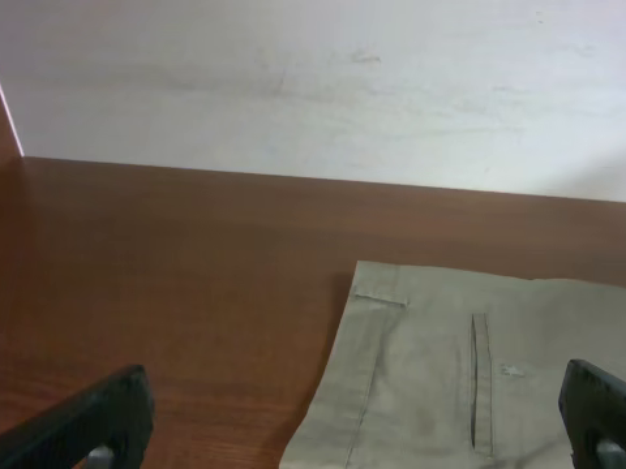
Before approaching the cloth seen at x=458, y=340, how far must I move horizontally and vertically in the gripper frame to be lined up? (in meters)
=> right by 0.080 and down by 0.158
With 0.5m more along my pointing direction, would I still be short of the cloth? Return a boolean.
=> false
